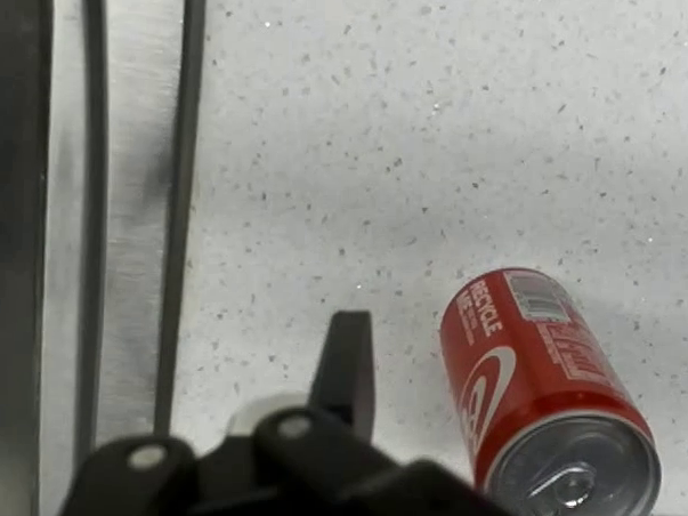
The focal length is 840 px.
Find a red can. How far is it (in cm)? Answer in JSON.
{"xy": [529, 357], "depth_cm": 26.8}
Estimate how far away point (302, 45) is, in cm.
29.0
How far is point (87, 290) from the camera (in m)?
0.300
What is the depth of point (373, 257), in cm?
32.4
